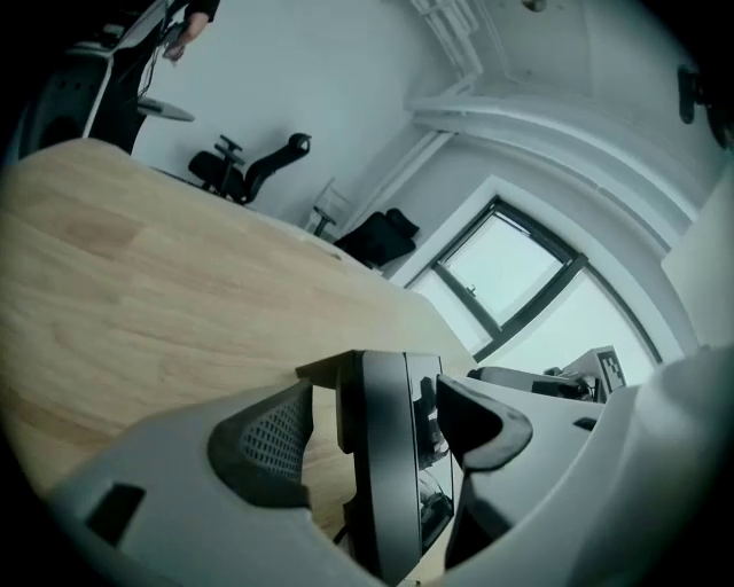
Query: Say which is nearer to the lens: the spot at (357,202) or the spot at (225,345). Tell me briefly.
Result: Going with the spot at (225,345).
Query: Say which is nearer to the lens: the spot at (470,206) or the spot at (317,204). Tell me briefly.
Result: Going with the spot at (470,206).
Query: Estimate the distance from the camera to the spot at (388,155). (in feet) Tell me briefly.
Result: That's 6.1ft.
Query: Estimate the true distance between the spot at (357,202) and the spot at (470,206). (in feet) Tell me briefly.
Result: Straight line: 4.7ft.
